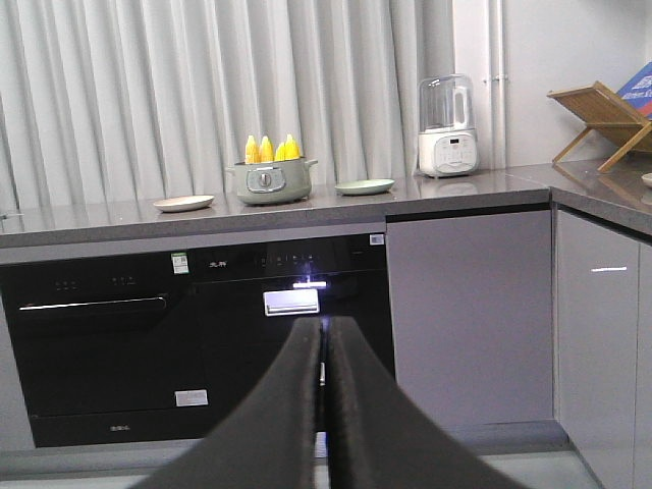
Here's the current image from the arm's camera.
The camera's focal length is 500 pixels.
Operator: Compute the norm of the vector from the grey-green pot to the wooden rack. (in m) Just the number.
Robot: 1.14
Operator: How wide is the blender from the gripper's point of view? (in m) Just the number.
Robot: 0.21
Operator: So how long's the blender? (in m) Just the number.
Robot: 0.36
